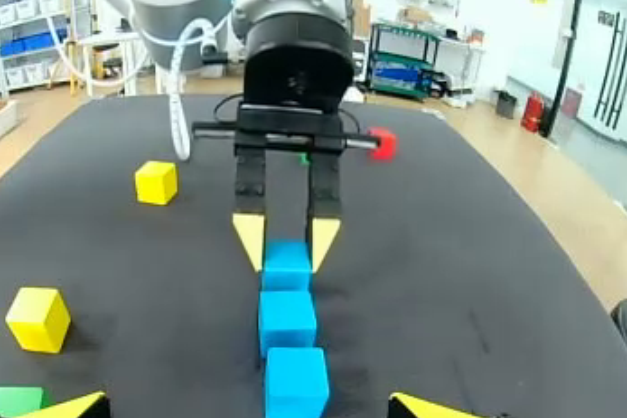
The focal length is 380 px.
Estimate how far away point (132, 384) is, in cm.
20.6
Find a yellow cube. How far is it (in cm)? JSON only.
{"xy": [37, 319], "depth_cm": 19.9}
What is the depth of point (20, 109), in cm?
305.5
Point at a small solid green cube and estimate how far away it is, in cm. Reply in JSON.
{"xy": [11, 400], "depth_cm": 15.5}
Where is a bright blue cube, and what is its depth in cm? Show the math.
Location: (297, 391)
Edges: (266, 385), (327, 385)
Span in pixels = 327 - 266 = 61 px
True span ≈ 3.0 cm
Distance from the camera = focal length · true span / span in pixels = 380 · 3.0 / 61 = 18.7 cm
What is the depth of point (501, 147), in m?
2.734
